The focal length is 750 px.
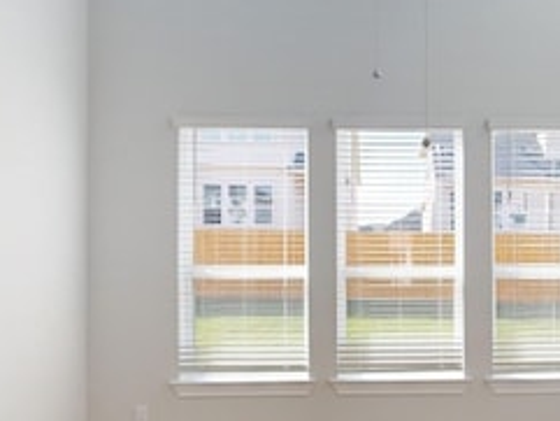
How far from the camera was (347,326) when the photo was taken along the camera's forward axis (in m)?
4.72

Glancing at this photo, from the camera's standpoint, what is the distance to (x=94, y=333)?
4881 millimetres

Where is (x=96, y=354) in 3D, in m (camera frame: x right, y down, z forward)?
(-1.09, 0.89, 4.88)

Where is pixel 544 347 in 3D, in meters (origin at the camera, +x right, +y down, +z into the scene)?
(1.68, 0.87, 4.52)

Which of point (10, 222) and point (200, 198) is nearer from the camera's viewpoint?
point (10, 222)

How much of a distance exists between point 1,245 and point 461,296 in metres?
2.57

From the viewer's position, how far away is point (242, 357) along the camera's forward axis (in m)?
4.80

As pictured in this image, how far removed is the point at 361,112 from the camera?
4.72 m

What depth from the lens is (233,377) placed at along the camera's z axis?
187 inches

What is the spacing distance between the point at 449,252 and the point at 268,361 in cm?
133

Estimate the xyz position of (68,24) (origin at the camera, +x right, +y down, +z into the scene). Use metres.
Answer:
(-1.18, -1.07, 4.74)

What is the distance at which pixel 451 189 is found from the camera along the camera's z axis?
4670 millimetres

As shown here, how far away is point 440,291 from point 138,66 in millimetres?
2335

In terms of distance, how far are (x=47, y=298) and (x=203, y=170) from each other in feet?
3.84

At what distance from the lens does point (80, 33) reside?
16.0 feet

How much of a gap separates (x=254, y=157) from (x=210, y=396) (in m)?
1.51

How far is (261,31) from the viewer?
4.82 metres

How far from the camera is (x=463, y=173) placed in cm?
463

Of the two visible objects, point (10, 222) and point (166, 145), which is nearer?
point (10, 222)

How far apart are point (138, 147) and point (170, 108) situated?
315 mm
